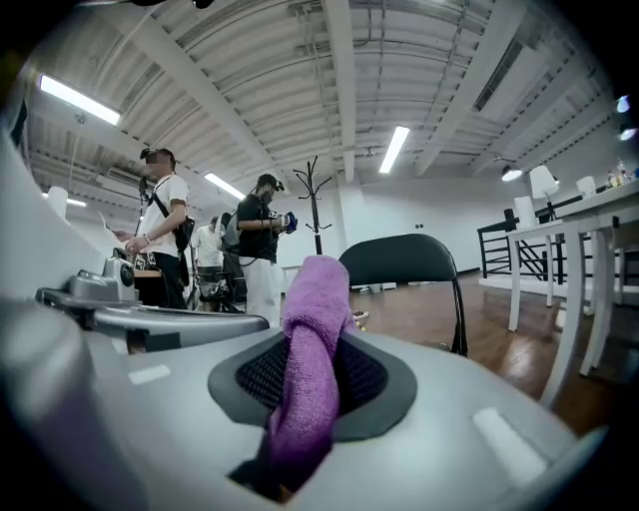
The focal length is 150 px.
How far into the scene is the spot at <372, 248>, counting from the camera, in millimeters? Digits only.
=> 561
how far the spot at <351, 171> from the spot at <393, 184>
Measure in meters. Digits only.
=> 1.175
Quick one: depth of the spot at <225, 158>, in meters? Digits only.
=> 2.269
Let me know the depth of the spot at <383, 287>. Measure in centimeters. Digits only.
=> 303.0
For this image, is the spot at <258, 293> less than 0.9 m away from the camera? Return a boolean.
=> false
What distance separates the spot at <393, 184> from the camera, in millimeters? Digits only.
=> 3283
